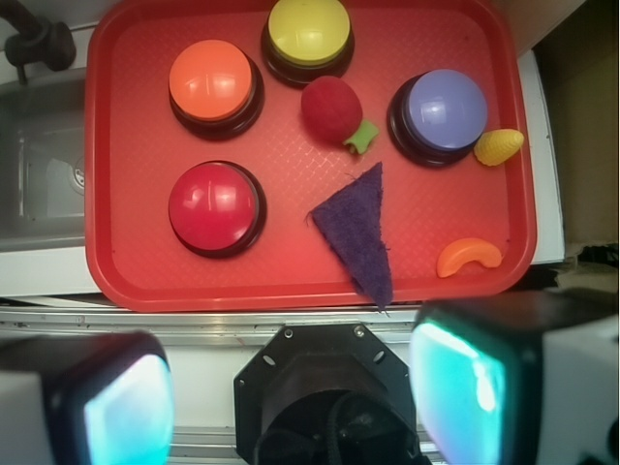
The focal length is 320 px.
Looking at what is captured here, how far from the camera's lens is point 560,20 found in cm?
23.8

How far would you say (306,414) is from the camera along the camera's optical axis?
0.195 meters

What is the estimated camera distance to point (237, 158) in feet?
0.961

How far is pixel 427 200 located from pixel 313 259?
0.120m

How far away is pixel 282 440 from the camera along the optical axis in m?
0.193

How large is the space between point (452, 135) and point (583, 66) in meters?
0.154

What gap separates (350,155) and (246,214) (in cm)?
11.1

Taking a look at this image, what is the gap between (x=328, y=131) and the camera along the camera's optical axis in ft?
0.877

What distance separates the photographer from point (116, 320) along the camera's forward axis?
0.285 m

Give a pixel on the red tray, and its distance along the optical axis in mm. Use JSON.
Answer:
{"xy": [117, 276], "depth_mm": 286}

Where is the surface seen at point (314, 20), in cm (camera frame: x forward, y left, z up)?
(26.4, -1.7, 18.5)

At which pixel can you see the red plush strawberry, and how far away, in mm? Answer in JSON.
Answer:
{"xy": [331, 108], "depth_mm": 258}

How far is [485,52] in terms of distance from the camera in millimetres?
299

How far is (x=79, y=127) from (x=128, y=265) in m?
0.143

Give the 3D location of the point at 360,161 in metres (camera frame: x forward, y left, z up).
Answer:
(0.294, -0.061, 0.070)

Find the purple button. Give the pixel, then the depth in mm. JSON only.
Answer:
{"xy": [444, 113], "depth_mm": 262}

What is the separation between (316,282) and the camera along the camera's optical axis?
0.291 m
